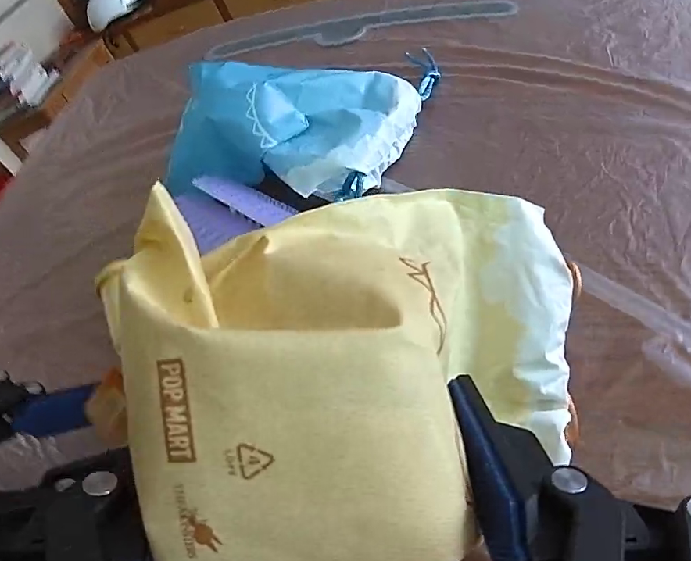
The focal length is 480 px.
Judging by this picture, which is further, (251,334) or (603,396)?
(603,396)

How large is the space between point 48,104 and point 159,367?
1.898 meters

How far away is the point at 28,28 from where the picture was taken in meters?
1.623

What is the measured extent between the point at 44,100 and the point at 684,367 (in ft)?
6.539

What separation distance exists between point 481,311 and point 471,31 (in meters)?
0.262

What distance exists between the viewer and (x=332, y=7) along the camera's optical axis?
15.13 inches

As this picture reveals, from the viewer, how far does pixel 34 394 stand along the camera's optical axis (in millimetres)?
169

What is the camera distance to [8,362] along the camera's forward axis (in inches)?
10.15

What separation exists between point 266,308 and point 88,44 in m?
2.182

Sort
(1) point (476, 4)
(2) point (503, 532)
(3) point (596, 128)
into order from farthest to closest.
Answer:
(1) point (476, 4), (3) point (596, 128), (2) point (503, 532)

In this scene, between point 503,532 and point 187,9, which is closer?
point 503,532

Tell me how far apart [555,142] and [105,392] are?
0.783 ft

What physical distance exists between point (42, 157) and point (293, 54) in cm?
28.5

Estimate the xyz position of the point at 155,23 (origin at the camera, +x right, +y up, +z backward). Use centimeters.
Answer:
(-77.2, 104.9, -164.8)

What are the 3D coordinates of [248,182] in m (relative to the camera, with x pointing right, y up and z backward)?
(-0.046, 0.047, -0.224)

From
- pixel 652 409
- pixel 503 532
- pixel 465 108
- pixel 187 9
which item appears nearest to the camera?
pixel 503 532

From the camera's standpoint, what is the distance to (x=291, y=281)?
0.320 feet

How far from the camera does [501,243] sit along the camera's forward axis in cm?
12.4

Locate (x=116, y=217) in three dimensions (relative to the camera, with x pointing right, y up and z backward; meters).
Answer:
(-0.156, 0.043, -0.299)

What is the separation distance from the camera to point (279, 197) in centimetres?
22.7

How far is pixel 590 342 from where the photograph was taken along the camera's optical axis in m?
0.163

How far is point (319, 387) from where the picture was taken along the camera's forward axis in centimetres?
8.3

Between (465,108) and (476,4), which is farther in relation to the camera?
(476,4)
